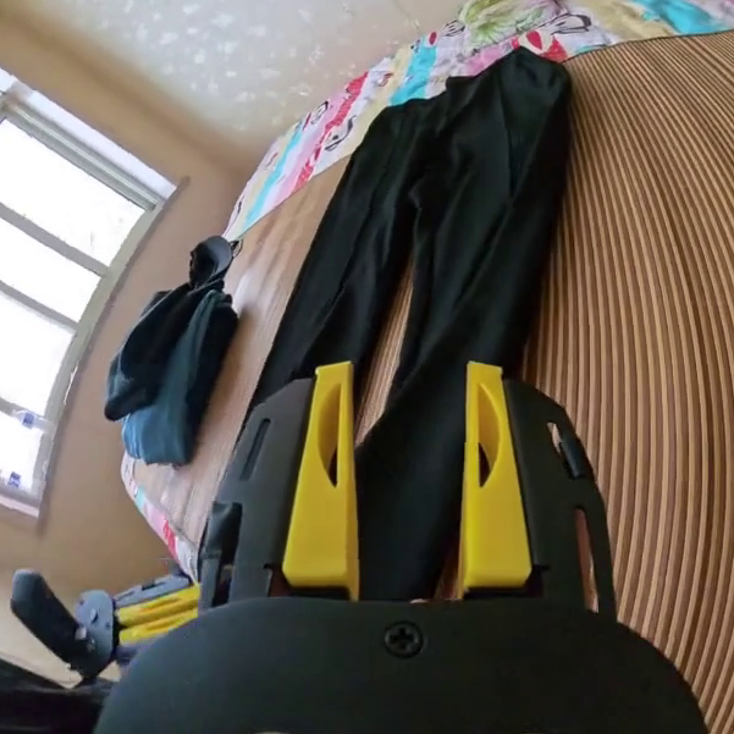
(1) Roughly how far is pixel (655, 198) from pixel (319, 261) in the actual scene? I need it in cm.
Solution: 45.2
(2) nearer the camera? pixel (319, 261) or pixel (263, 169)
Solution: pixel (319, 261)
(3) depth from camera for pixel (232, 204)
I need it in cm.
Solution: 171.2
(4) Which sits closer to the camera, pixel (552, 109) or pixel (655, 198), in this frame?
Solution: pixel (655, 198)
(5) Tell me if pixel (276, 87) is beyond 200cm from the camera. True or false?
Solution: False
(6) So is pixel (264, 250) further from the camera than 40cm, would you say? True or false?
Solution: True
